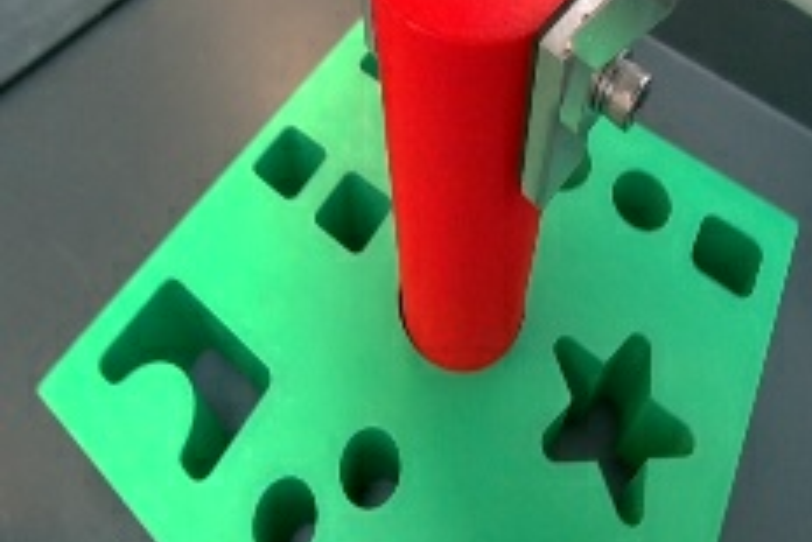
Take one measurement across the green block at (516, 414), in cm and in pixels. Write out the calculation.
Actual size ≈ 23.8 cm
Edges: (134, 279), (728, 489)
Size in pixels = √((728 - 134)² + (489 - 279)²) = 630 px
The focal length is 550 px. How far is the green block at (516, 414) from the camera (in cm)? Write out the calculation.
Distance from the camera = focal length × actual size / size in pixels = 550 × 23.8 / 630 = 20.8 cm
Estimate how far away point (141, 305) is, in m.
0.22
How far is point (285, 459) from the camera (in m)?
0.20
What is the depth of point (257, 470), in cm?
19.3
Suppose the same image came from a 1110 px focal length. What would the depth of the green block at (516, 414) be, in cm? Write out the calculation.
Distance from the camera = focal length × actual size / size in pixels = 1110 × 23.8 / 630 = 41.9 cm
